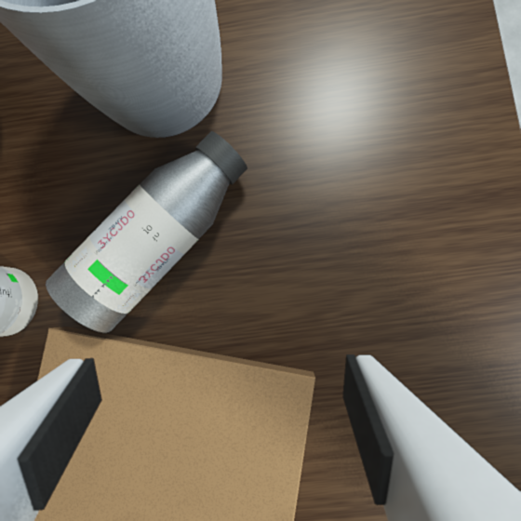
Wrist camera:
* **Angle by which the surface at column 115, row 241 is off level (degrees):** 3°
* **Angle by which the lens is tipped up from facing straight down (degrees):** 8°
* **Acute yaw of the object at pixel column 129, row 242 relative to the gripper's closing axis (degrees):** 46°
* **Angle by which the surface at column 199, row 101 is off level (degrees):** 83°
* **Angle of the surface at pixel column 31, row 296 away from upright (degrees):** 0°
